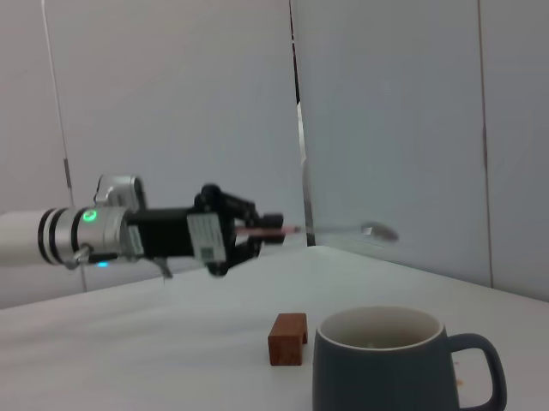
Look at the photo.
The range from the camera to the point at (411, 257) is 0.81m.
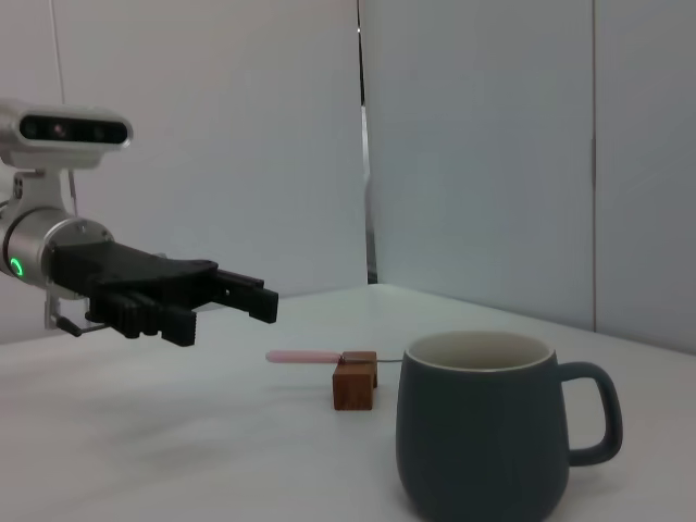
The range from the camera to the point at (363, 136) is 1.02m.
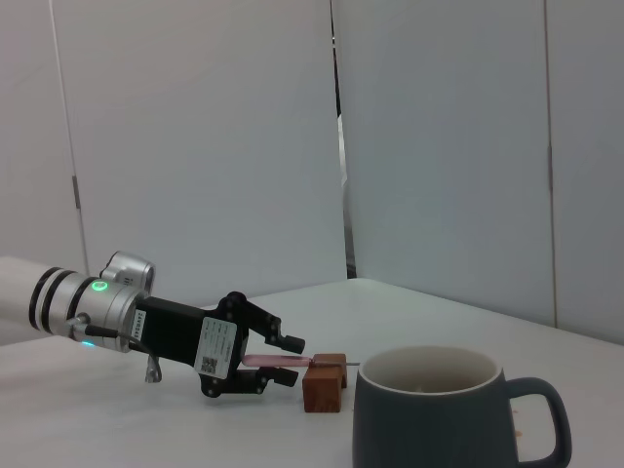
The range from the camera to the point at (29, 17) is 0.79m.
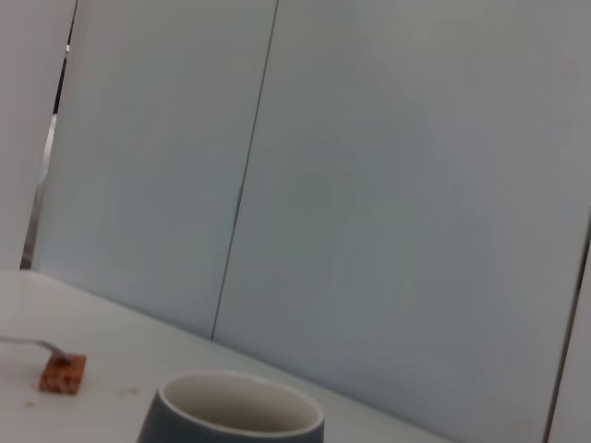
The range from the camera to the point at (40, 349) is 0.56m.
